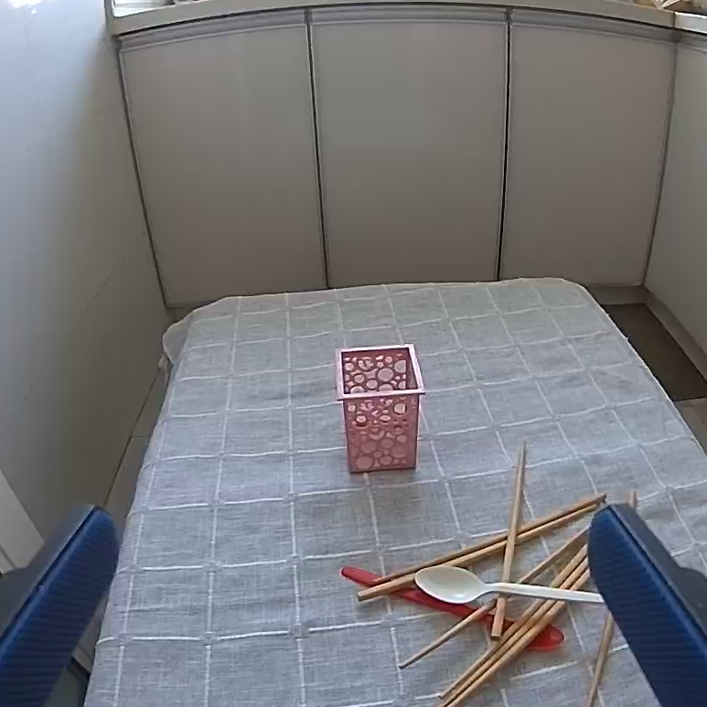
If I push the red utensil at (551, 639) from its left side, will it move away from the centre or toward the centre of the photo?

away from the centre

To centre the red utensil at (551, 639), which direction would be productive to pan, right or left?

right

